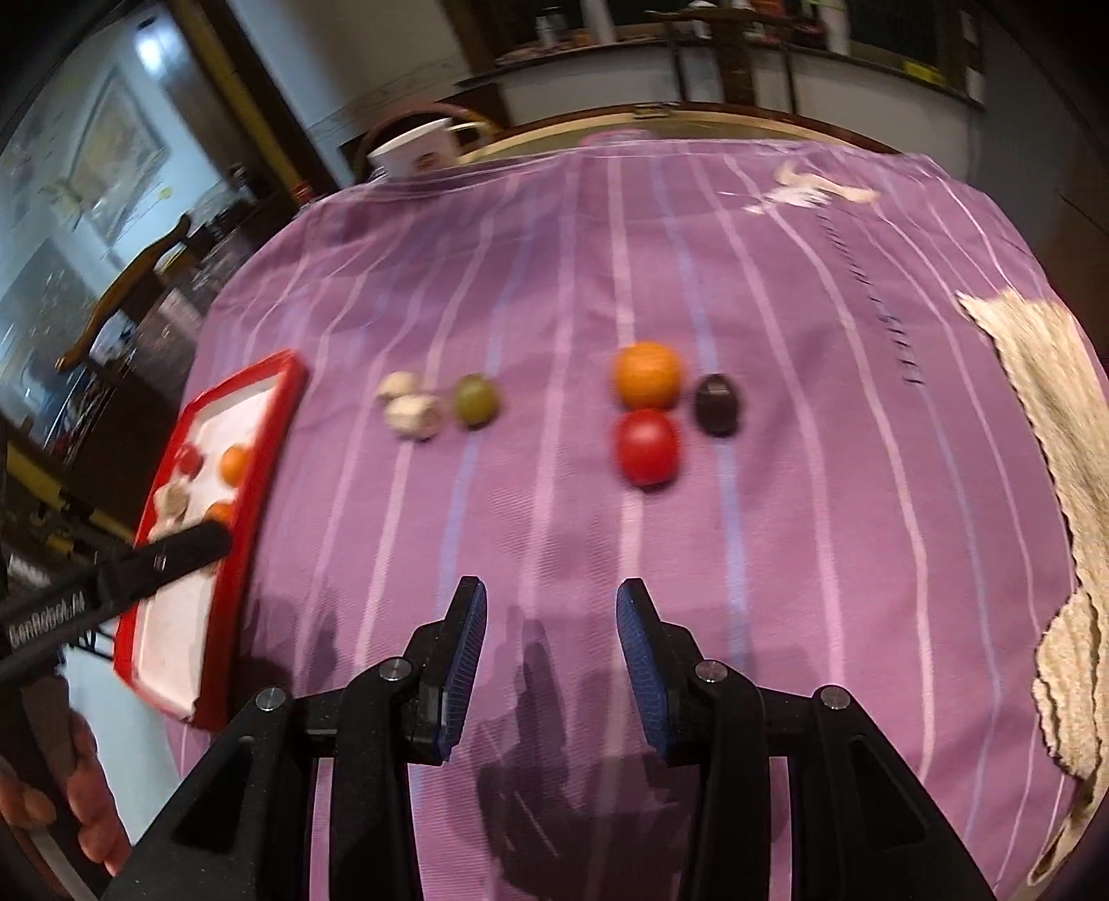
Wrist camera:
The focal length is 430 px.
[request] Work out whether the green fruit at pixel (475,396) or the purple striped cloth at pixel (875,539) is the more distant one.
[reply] the green fruit
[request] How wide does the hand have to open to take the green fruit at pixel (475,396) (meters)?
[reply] 0.024 m
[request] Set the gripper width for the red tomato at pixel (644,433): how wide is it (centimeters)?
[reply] 2.6 cm
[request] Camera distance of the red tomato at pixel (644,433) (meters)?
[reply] 0.170 m
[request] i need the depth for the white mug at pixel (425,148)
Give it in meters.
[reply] 0.361 m
